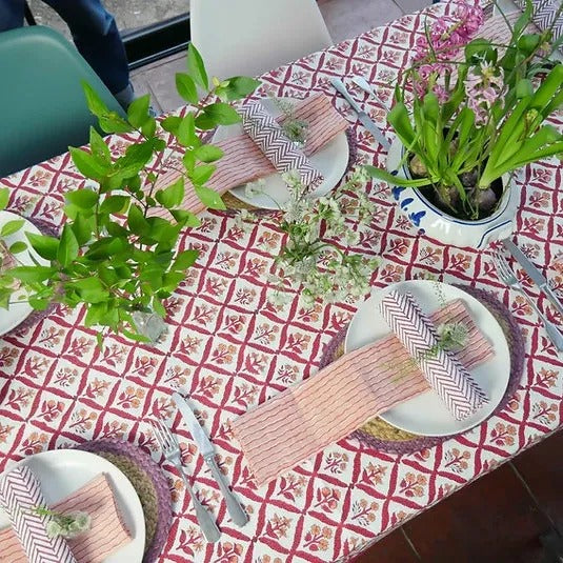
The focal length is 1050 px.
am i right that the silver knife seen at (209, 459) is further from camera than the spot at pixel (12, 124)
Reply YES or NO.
NO

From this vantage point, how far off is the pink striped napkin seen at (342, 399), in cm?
It's about 157.5 centimetres away.

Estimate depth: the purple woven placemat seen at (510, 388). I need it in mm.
Around 1604 millimetres.

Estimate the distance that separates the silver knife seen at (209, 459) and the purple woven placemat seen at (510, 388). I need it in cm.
My estimate is 46.8 centimetres.

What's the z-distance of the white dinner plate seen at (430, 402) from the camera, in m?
The camera is 1.591 metres from the white dinner plate seen at (430, 402).

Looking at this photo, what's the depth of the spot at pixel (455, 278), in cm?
Maybe 169.9 centimetres.

